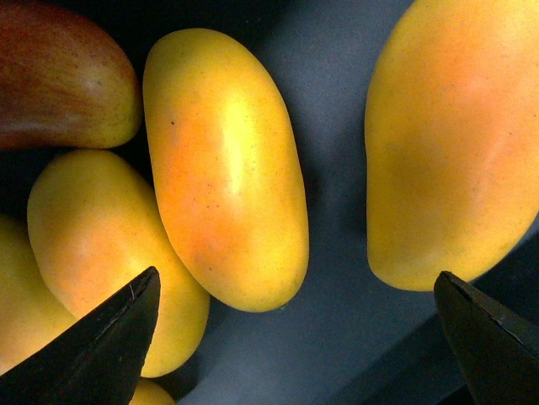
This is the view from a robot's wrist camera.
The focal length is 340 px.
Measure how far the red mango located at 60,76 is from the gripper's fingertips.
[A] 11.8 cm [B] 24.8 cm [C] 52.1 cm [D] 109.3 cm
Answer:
A
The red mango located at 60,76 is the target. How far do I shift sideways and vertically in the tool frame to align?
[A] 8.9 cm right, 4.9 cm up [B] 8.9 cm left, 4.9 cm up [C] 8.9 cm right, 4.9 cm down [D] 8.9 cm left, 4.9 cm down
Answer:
B
